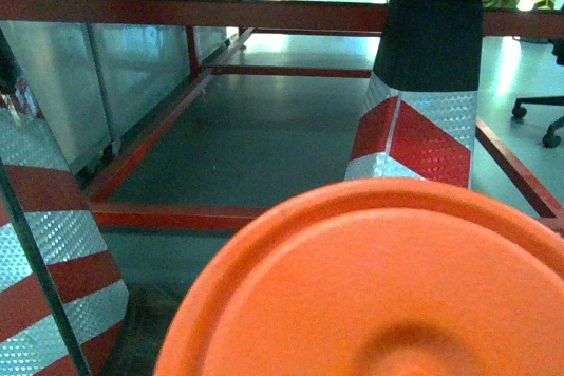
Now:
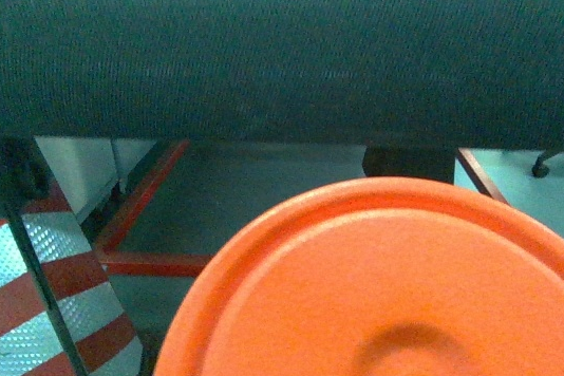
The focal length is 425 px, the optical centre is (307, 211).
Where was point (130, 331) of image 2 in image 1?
[115, 272]
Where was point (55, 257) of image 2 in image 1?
[23, 163]
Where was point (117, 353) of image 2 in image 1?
[98, 290]
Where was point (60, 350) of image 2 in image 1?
[29, 272]
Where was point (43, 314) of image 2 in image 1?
[8, 226]
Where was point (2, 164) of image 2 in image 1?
out of view
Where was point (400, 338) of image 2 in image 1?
moved
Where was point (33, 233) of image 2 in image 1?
out of view
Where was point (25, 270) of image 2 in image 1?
out of view
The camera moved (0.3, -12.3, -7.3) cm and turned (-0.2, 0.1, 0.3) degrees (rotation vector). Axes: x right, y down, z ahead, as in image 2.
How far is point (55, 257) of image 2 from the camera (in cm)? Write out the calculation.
Same point in image 1: (23, 163)
Lens distortion: small
Corrected for the turn = (23, 163) rotated by (0.2, -0.1, -0.3) degrees = (22, 163)
Parallax in y = 163 − 257 = -94 px
Pixels from centre = 163 − 211 = -48 px
Depth = (focal length × move down − pixels from centre × move ahead) ÷ parallax = (425 × (-12.3) − (-48) × (-7.3)) ÷ (-94) = (-5227.5 − 350.4) ÷ (-94) = -5577.9 ÷ (-94) = 59.3 cm
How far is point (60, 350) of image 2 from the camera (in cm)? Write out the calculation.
Same point in image 1: (29, 272)
Lens distortion: small
Corrected for the turn = (29, 272) rotated by (0.2, -0.1, -0.3) degrees = (28, 272)
Parallax in y = 272 − 350 = -78 px
Pixels from centre = 272 − 211 = 61 px
Depth = (focal length × move down − pixels from centre × move ahead) ÷ parallax = (425 × (-12.3) − 61 × (-7.3)) ÷ (-78) = (-5227.5 − (-445.3)) ÷ (-78) = -4782.2 ÷ (-78) = 61.3 cm
